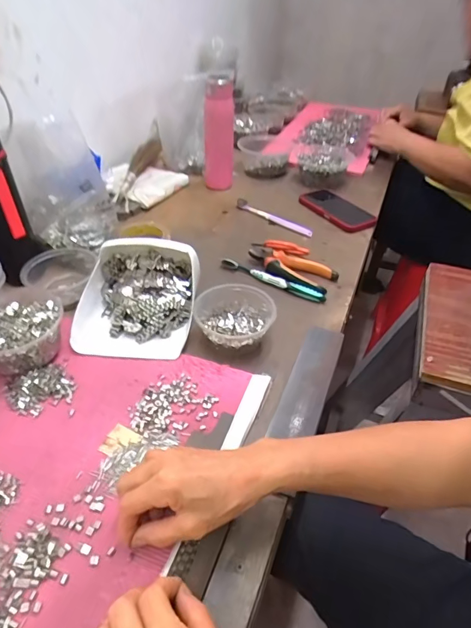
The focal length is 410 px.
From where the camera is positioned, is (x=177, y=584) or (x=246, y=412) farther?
(x=246, y=412)

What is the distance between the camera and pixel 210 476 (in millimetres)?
331

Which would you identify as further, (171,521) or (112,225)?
(112,225)

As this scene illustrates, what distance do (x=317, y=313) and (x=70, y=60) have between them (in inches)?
31.65

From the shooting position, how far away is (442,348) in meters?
0.613

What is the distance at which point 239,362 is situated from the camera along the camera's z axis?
53.4 centimetres

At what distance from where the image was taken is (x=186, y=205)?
873mm

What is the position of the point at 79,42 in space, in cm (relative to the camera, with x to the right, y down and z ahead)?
(-33.6, -58.7, 89.5)

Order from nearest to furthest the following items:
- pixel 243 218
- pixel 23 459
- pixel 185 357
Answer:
1. pixel 23 459
2. pixel 185 357
3. pixel 243 218

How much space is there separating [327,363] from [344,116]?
106.7 cm

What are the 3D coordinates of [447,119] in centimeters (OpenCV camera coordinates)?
(52.8, -48.5, 103.1)

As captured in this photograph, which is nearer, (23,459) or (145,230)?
(23,459)

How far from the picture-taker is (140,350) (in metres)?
0.538

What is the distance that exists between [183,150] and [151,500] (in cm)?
82.1

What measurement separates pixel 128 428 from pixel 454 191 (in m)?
0.961

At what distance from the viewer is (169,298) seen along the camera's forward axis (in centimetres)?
57.6

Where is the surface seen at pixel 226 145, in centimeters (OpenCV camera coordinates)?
(-1.9, -36.2, 89.1)

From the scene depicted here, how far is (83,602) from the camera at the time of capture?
0.328 meters

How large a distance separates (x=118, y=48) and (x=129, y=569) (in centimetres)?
101.3

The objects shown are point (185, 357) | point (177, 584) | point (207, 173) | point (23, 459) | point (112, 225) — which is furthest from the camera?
point (207, 173)

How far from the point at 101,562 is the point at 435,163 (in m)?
1.007

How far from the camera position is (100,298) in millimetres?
599

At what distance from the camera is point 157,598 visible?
0.925 ft
